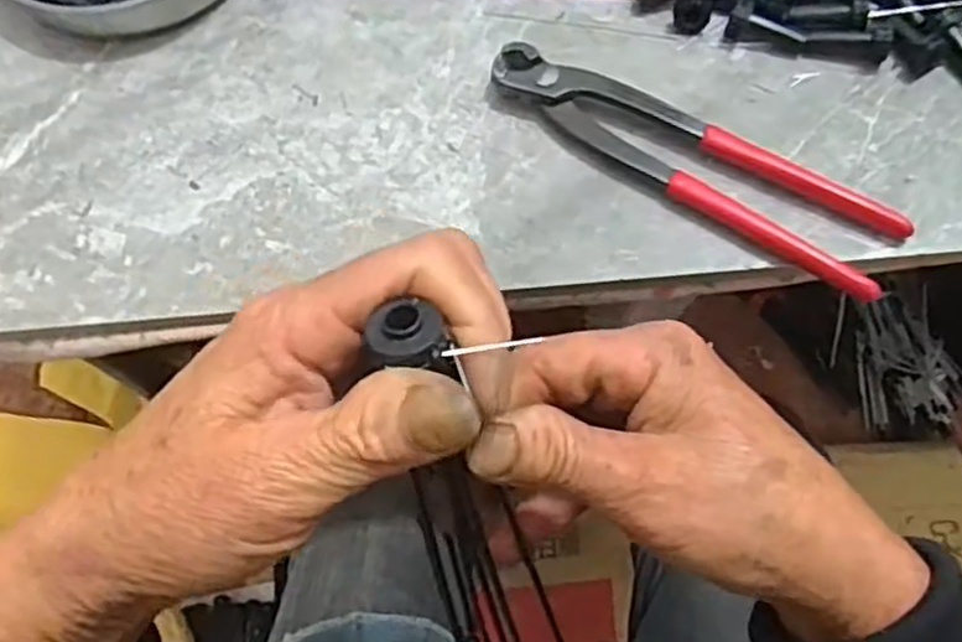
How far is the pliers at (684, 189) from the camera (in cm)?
38.0
